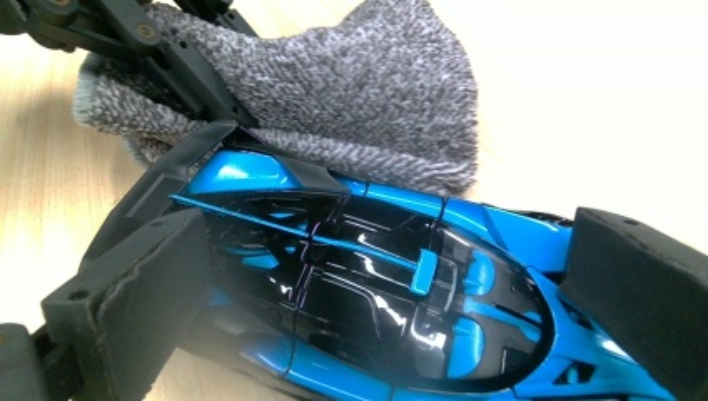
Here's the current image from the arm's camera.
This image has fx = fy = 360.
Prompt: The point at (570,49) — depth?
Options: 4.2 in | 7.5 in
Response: 7.5 in

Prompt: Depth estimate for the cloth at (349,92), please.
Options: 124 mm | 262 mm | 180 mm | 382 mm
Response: 124 mm

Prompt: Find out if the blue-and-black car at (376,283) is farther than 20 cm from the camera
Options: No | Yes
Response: No

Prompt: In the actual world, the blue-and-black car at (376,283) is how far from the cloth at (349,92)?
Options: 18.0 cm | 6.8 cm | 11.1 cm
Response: 6.8 cm

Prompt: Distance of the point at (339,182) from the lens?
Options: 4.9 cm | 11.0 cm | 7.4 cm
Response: 11.0 cm

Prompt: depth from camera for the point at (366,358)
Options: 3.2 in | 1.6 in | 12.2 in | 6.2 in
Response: 3.2 in

